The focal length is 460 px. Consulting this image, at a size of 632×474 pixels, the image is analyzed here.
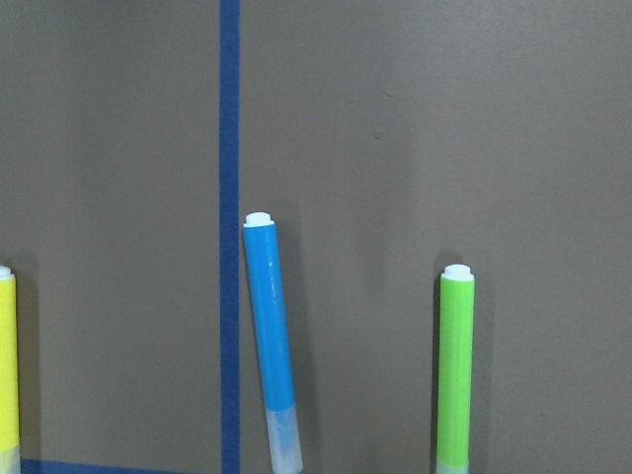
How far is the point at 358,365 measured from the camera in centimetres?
23.7

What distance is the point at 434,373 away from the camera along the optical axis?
0.234m

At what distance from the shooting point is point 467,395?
0.223m

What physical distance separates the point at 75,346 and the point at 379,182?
18.6 cm

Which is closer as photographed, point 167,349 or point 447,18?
point 447,18

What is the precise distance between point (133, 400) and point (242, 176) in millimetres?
136

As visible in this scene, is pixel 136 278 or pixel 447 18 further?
pixel 136 278

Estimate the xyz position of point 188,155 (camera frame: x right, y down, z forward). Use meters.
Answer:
(-0.066, -0.041, 0.235)

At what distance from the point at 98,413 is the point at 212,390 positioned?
66 millimetres

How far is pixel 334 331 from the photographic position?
0.237 meters

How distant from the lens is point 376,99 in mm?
226

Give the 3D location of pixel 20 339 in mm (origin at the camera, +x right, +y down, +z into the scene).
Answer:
(-163, 57, 249)

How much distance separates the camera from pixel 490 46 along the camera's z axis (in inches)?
8.68

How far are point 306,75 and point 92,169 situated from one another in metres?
0.122

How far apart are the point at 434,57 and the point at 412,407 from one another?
6.97 inches

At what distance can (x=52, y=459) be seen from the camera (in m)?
0.254

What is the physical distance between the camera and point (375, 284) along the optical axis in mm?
233

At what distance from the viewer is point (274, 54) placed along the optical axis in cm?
22.9

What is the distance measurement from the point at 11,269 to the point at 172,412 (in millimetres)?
117

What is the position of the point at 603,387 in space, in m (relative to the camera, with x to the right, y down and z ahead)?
(0.145, 0.077, 0.229)
